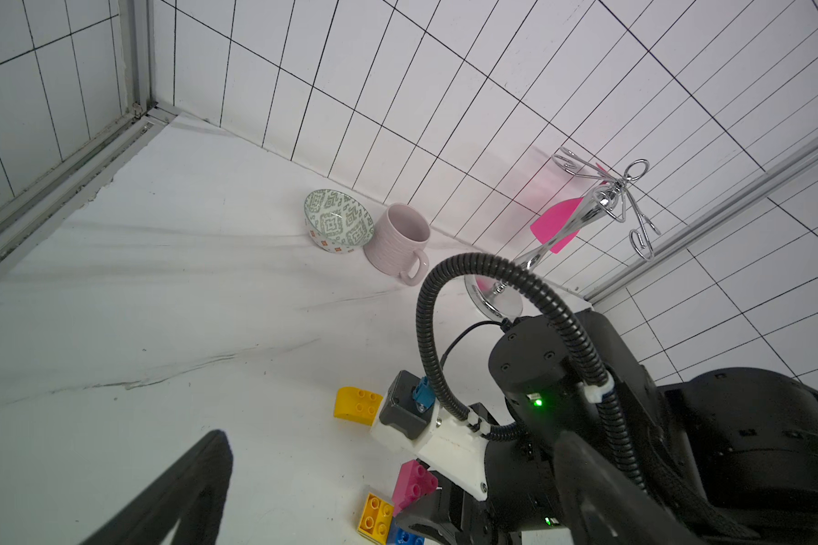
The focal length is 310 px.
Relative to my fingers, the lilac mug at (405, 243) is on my right.
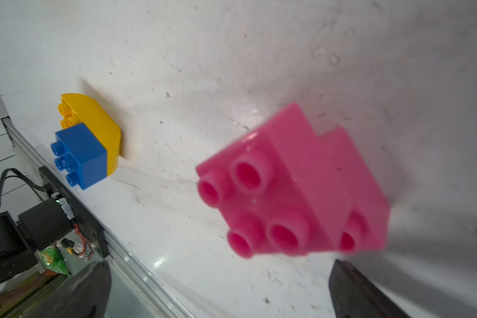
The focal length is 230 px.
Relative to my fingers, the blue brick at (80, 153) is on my left.
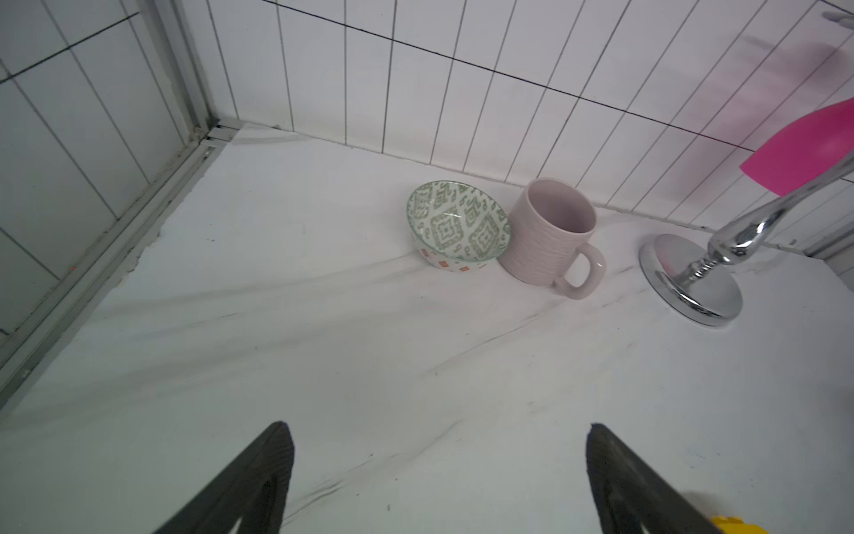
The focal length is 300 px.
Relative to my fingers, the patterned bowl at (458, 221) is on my right.
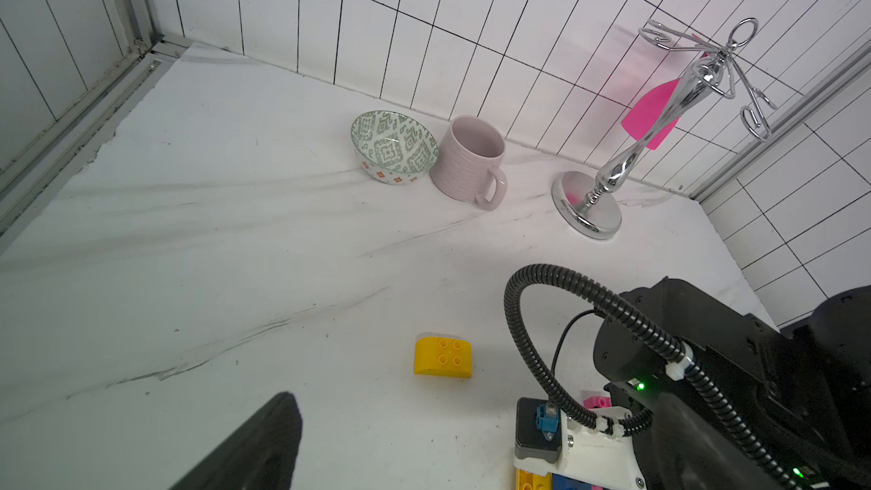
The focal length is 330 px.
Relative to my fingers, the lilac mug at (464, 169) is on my left.
